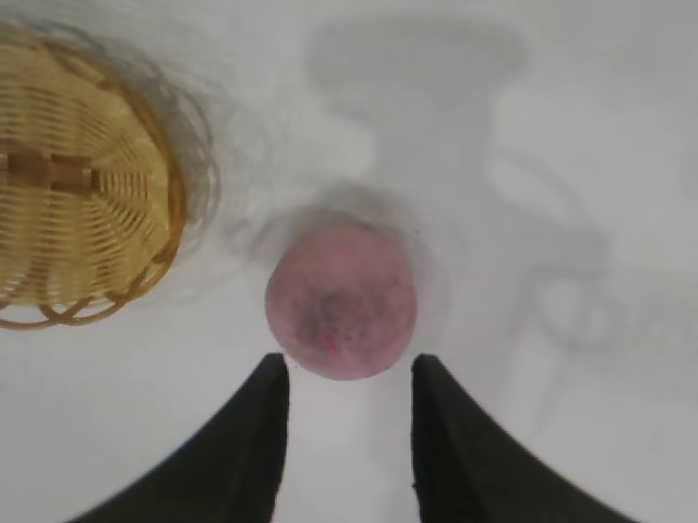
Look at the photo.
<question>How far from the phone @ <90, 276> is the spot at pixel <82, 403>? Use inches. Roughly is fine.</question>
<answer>I can't see the phone here.</answer>
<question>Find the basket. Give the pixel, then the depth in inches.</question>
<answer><76, 184>, 9 inches</answer>
